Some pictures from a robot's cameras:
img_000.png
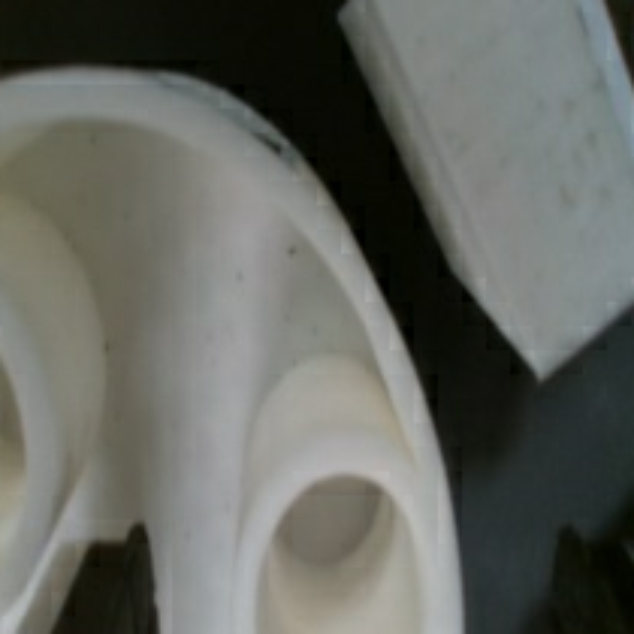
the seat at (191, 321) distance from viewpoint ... 8.1 centimetres
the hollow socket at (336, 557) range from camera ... 10.1 centimetres
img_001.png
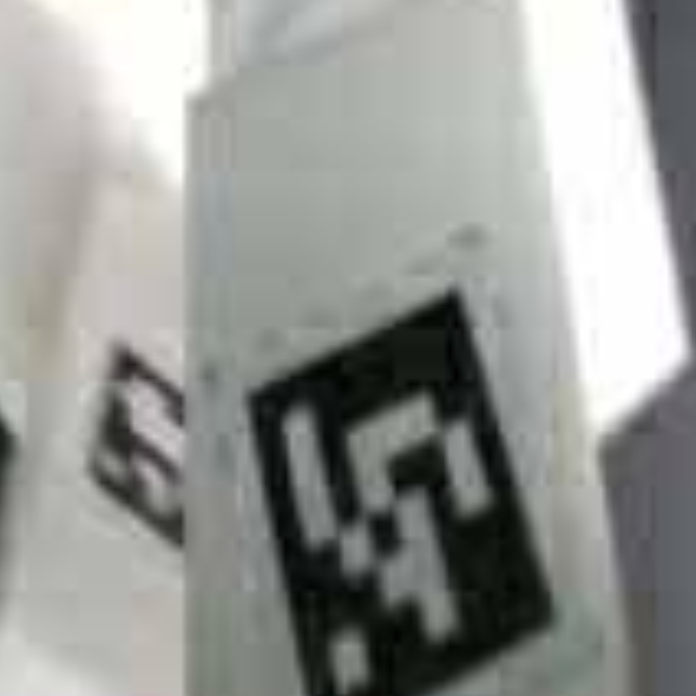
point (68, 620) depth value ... 14.4 centimetres
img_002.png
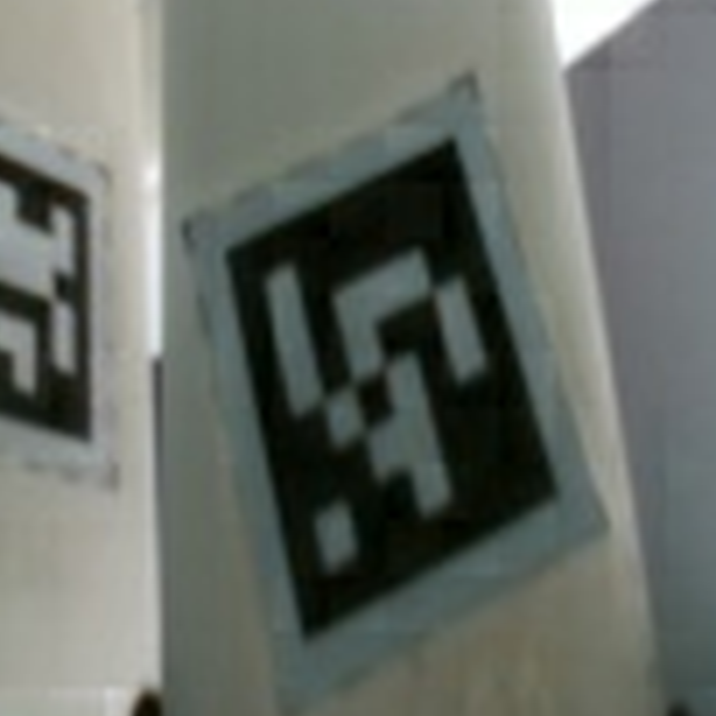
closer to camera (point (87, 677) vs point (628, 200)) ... Point (87, 677)
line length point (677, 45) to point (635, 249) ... 3.8 centimetres
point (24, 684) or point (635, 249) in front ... Point (24, 684)
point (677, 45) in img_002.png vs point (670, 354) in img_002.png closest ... Point (677, 45) in img_002.png
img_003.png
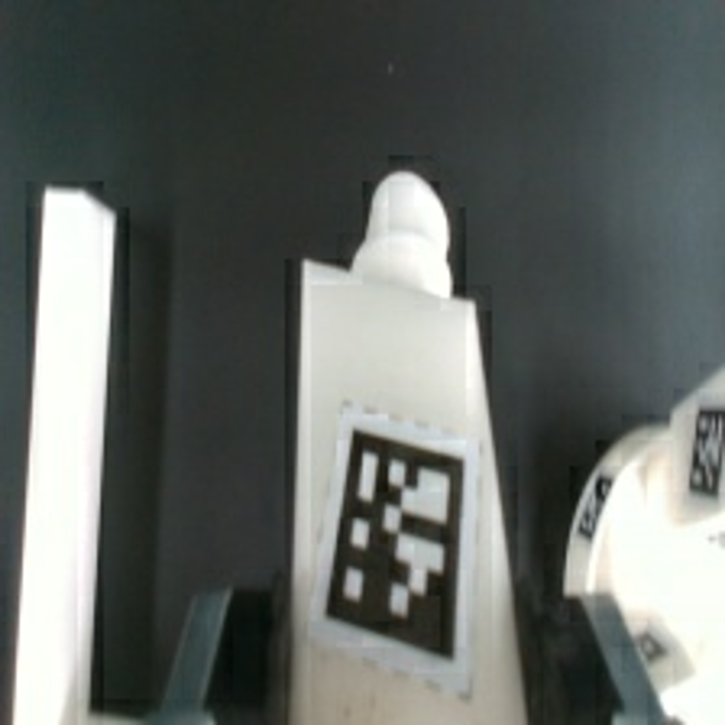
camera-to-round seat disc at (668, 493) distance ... 23.7 centimetres
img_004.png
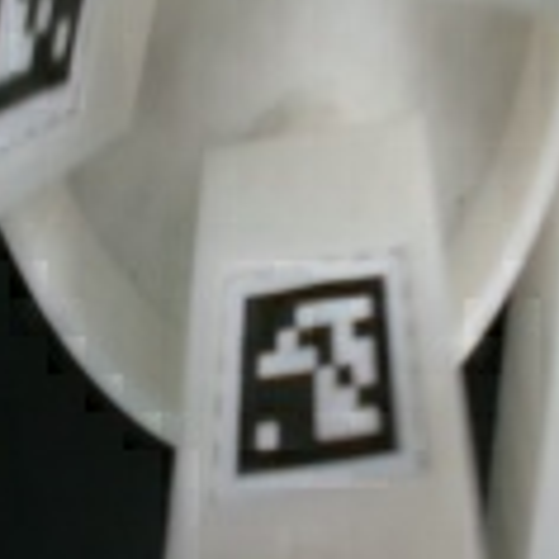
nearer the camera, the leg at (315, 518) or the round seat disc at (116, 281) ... The leg
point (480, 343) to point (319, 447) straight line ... 7.9 centimetres
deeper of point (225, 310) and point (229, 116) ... Point (229, 116)
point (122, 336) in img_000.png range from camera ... 8.1 centimetres
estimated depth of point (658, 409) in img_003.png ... 26.4 centimetres
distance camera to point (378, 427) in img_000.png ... 7.6 centimetres
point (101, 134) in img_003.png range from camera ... 28.4 centimetres
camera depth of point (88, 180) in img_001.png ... 20.2 centimetres
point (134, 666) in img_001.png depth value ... 14.7 centimetres
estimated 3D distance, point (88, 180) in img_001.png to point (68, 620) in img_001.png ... 7.1 centimetres
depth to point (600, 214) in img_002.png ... 26.6 centimetres
